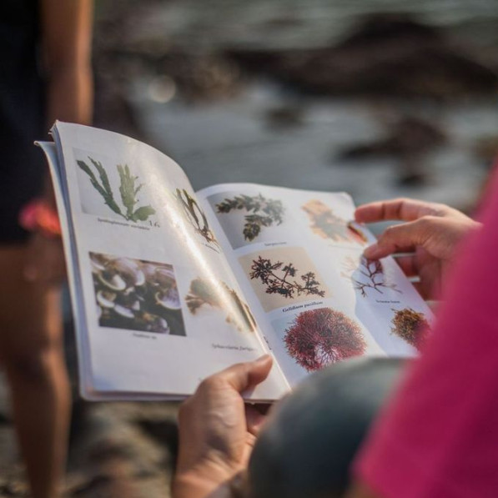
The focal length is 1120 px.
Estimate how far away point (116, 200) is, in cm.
79.2
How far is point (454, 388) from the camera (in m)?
0.516
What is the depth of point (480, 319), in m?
0.514
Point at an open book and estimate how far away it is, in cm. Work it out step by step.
Pixel: (213, 275)
Opposite edges: (62, 232), (423, 332)
Apparent size = √((423 - 62)² + (332 - 232)²) = 375 px
Real size ≈ 27.1 cm
Distance from the camera = focal length · real size / apparent size = 1120 · 27.1 / 375 = 80.9 cm
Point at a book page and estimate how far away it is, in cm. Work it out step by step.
Pixel: (146, 273)
Opposite edges: (86, 128), (193, 390)
Apparent size = √((193 - 86)² + (390 - 128)²) = 283 px
Real size ≈ 19.6 cm
Distance from the camera = focal length · real size / apparent size = 1120 · 19.6 / 283 = 77.6 cm
